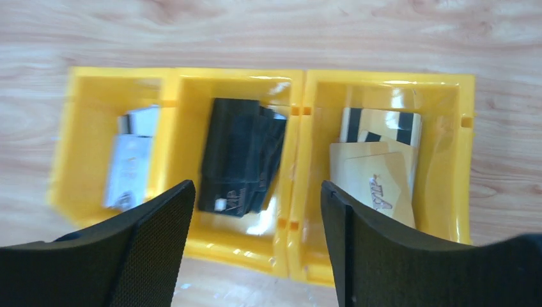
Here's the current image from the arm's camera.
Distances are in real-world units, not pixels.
Could you work out the distance between point x=424, y=116 and point x=464, y=213? Tell me briefly. It's about 104mm.
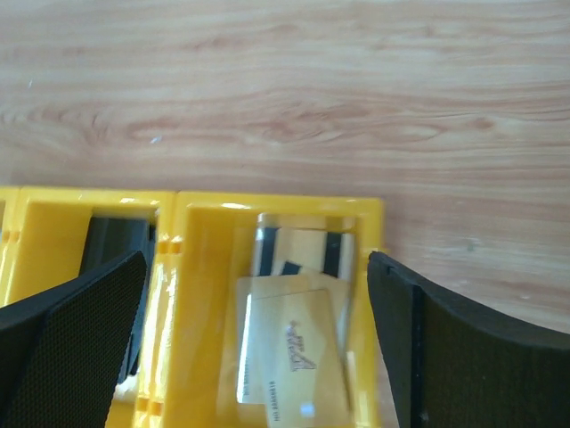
Could you work out the distance between point x=557, y=311 and point x=391, y=260? Tell me briefly. It's about 177mm.
